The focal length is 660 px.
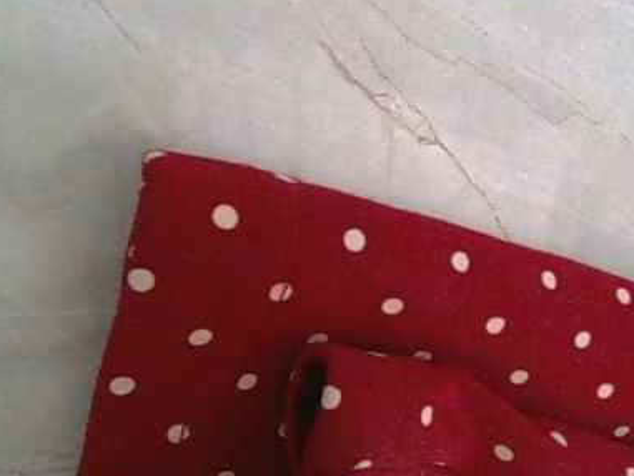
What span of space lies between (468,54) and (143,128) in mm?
51

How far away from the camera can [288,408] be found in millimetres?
92

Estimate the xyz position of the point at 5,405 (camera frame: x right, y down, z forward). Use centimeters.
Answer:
(-4.2, 2.2, 8.7)

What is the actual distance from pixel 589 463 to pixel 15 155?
0.101 meters

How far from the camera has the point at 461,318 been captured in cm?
10.1

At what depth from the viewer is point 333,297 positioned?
0.094m

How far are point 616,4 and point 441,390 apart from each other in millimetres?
72

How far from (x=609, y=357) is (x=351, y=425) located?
0.170ft

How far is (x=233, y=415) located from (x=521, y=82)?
2.73 inches

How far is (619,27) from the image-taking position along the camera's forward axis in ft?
0.368

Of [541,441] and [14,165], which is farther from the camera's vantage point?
[541,441]

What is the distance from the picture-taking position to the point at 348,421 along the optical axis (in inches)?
3.50

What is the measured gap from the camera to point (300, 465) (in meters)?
0.092

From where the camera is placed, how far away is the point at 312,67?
0.310 ft

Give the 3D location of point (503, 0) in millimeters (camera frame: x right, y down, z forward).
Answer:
(29, -37, 104)

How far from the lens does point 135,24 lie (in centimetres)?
8.6

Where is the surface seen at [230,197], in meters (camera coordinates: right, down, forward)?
(-0.011, -0.005, 0.087)

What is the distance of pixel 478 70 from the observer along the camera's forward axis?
0.104 m

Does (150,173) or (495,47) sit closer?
(150,173)

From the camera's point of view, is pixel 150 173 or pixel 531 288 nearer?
pixel 150 173

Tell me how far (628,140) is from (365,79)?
5.3cm
